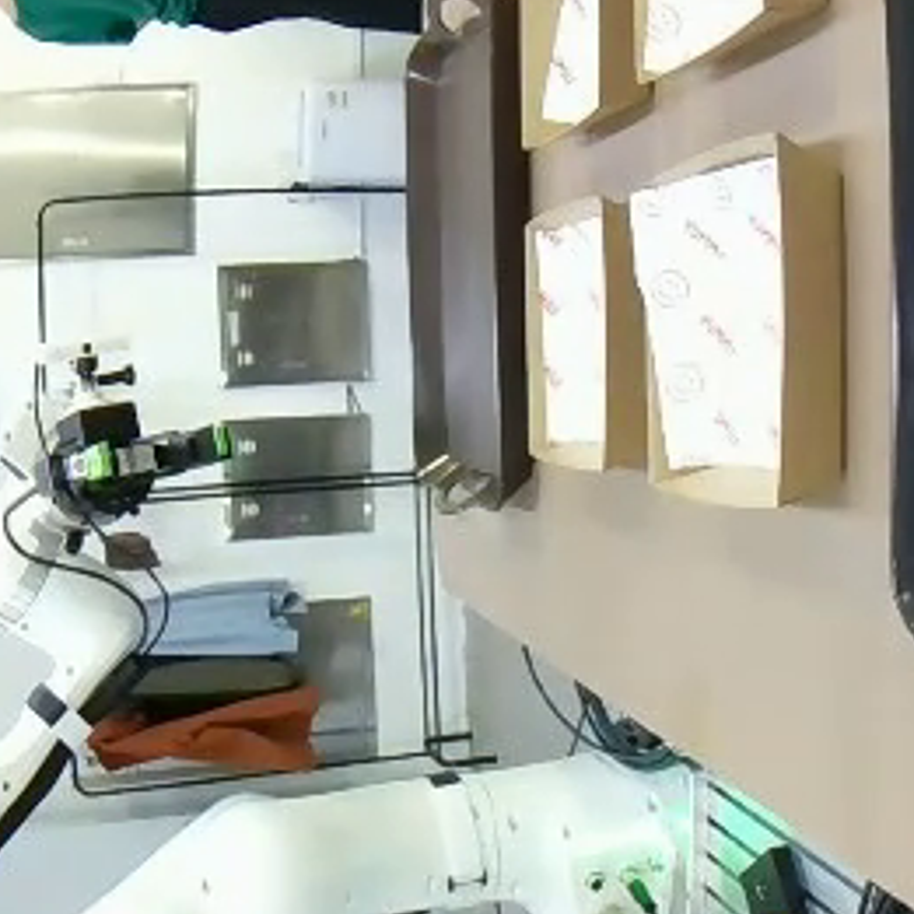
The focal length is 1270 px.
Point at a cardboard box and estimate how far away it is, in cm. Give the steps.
Position in the image: (604, 306)
Endpoints: (581, 201), (590, 467)
Span in the image = √((590 − 581)² + (467 − 201)²) = 266 px
Real span ≈ 14.9 cm
Distance from the camera = focal length × real span ÷ span in the image = 1270 × 14.9 ÷ 266 = 71.1 cm
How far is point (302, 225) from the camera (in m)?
4.248
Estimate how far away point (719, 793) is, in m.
0.940
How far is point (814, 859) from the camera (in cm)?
81.9
